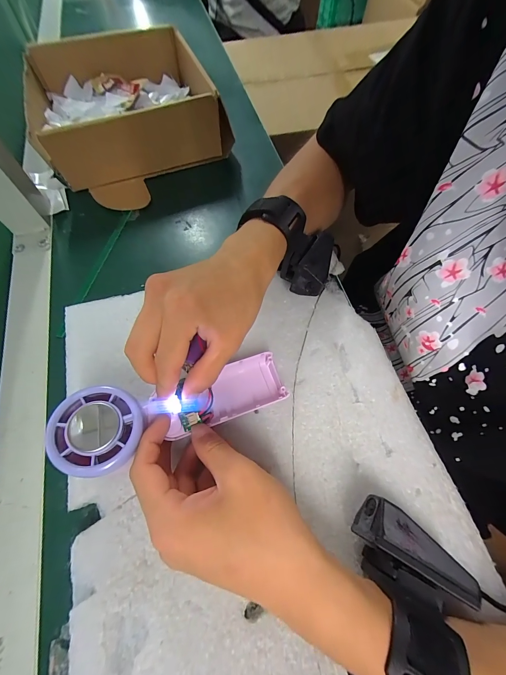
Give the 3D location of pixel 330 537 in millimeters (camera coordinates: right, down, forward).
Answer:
(55, 141, 197)

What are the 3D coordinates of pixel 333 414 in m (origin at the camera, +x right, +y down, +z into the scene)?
(0.068, 0.064, 0.232)

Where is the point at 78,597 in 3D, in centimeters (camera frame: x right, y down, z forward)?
(-11.7, 17.3, 18.5)

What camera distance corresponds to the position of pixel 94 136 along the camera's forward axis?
0.298 metres

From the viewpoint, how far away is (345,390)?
0.241 metres

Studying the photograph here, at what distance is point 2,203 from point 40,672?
1.283 ft

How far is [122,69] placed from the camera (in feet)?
1.351

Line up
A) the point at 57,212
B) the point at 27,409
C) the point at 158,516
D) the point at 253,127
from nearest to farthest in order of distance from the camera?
the point at 158,516, the point at 27,409, the point at 57,212, the point at 253,127

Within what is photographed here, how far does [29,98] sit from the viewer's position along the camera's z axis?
0.320 m

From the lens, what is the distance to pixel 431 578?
0.160 m

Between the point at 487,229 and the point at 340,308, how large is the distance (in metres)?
0.122

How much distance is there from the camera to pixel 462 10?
0.157m

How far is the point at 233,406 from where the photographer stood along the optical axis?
231 millimetres

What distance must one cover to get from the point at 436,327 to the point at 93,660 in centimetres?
31.8

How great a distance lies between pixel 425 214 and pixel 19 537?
37.3 centimetres

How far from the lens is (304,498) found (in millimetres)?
209

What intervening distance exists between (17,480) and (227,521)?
0.618 ft

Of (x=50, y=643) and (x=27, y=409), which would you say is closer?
(x=50, y=643)

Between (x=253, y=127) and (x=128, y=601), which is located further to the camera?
(x=253, y=127)

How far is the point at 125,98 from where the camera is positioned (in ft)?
1.228

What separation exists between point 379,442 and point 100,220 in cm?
37.9

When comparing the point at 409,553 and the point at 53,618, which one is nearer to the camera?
the point at 409,553

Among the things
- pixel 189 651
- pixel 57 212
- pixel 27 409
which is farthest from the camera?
pixel 57 212
